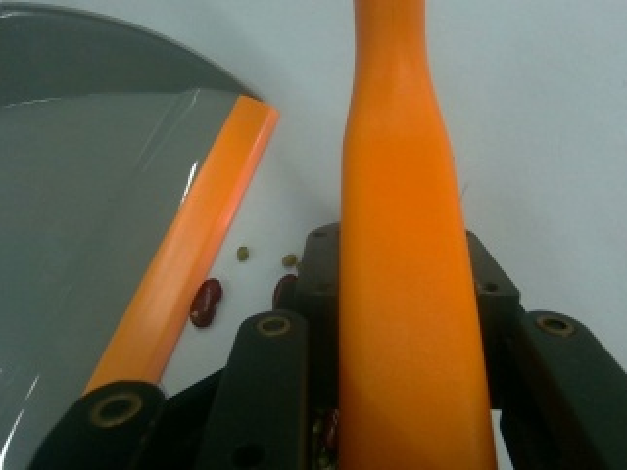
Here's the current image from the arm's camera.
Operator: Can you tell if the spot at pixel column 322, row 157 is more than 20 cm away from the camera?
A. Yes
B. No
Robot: B
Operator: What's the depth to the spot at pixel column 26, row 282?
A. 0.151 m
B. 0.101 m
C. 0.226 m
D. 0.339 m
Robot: A
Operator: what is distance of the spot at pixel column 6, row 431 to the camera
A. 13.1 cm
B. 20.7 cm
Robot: A
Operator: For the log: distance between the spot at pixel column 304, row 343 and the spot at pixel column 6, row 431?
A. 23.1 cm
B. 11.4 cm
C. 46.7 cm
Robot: B
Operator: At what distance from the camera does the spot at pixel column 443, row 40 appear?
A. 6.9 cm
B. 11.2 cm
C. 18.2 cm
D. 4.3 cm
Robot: C
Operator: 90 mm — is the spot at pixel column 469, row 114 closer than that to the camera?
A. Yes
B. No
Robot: B
